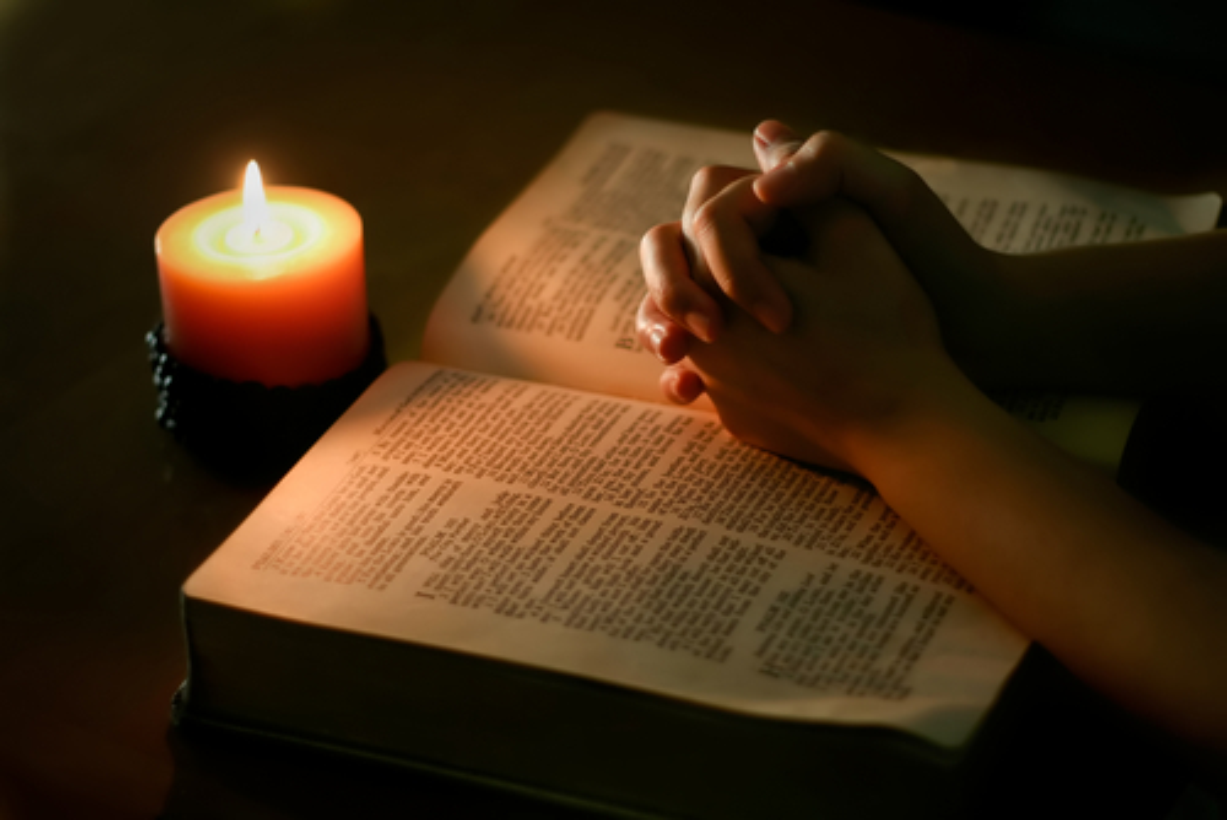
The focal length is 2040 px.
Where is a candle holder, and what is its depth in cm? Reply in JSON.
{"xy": [251, 411], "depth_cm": 71.7}
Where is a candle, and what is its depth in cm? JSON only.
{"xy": [266, 286], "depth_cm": 70.8}
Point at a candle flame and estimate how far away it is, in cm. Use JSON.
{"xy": [253, 200], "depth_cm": 72.9}
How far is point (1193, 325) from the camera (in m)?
0.710
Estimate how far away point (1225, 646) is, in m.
0.585
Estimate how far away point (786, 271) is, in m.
0.674
